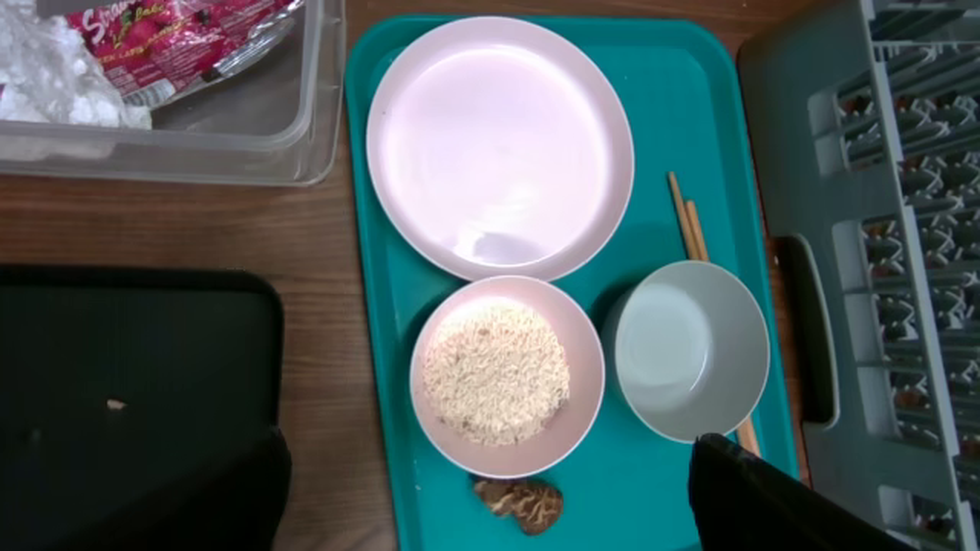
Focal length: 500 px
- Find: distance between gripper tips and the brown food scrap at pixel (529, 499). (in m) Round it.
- 0.24 metres
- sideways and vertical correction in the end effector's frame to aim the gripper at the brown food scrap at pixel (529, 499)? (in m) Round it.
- right: 0.02 metres; down: 0.19 metres
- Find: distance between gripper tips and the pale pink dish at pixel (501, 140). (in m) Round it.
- 0.29 metres
